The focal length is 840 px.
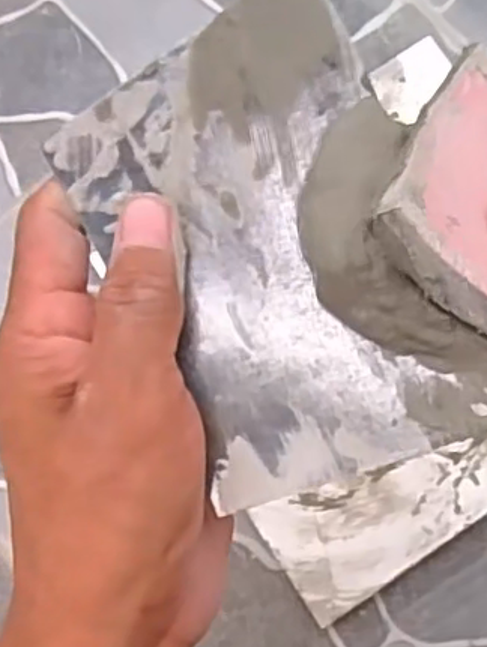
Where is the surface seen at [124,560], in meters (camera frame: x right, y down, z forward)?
(-0.030, 0.059, 0.213)

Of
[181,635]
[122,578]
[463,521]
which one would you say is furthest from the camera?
[463,521]

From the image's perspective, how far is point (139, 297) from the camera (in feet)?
0.753

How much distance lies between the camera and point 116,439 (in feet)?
0.696

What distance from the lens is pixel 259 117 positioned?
0.806 ft

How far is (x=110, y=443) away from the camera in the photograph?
0.212 metres

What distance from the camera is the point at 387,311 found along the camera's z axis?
229 mm

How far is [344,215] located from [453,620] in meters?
0.330

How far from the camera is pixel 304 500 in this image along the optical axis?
48.1cm

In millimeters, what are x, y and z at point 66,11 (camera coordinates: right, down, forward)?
(-110, -195, 526)

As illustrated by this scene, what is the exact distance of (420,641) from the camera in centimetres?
47.8

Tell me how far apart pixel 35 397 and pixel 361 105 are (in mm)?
122

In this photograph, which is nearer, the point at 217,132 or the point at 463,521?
the point at 217,132

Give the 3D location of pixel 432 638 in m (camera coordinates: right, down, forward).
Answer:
(0.107, 0.179, 0.478)

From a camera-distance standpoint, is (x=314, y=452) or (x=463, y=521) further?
(x=463, y=521)

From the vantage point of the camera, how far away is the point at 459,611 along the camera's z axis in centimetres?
47.9

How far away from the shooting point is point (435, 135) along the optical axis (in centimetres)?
23.6

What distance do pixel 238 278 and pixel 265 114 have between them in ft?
0.159

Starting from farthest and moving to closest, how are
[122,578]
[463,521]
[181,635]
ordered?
[463,521]
[181,635]
[122,578]

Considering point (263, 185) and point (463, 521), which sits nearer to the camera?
point (263, 185)

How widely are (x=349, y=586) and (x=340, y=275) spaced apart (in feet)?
0.979

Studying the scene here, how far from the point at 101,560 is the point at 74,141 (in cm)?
11.8
